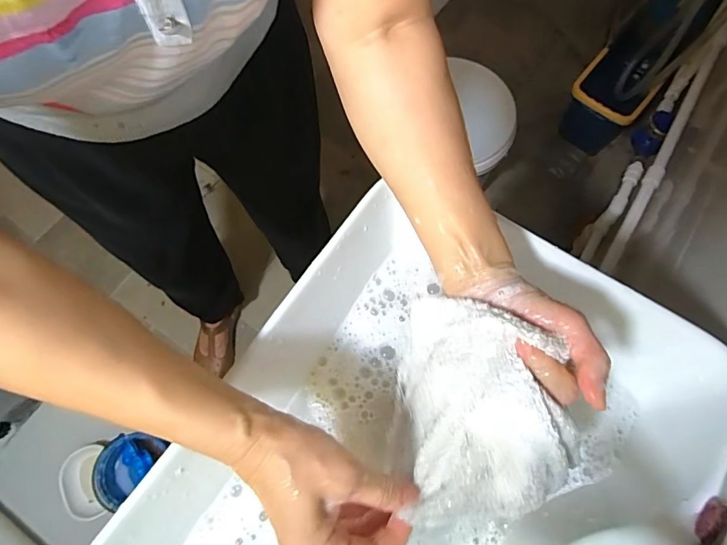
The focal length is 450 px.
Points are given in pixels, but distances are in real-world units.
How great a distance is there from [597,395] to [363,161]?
1256 mm

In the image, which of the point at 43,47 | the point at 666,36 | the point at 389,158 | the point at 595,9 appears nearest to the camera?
the point at 43,47

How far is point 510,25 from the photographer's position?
5.435 feet

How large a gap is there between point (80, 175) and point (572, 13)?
1741 millimetres

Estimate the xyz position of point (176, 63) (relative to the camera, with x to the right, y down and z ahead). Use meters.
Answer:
(-0.116, -0.130, 0.285)

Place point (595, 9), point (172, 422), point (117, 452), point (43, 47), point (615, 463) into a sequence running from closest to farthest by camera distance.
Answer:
point (43, 47) → point (172, 422) → point (615, 463) → point (117, 452) → point (595, 9)

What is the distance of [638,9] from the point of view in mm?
1499

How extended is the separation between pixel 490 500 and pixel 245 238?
1.105m

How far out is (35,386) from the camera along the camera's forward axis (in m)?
0.259

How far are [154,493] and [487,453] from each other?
25.5 cm

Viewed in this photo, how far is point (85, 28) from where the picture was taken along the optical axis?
0.734 feet

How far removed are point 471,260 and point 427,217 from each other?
1.84 inches

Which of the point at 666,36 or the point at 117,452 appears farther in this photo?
the point at 666,36

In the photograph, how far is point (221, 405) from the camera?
0.932 feet

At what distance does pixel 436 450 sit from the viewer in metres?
0.314

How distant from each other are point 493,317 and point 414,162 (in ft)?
0.417

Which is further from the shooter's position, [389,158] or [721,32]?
[721,32]

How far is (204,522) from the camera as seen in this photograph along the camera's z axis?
1.328 feet

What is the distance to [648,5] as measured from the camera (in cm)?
147.6

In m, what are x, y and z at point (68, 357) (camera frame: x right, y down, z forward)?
(-0.164, 0.047, 0.256)

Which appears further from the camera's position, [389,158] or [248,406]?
[389,158]

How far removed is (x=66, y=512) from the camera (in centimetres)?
95.5

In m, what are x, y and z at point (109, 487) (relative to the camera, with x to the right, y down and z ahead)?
(-0.490, 0.417, 0.886)
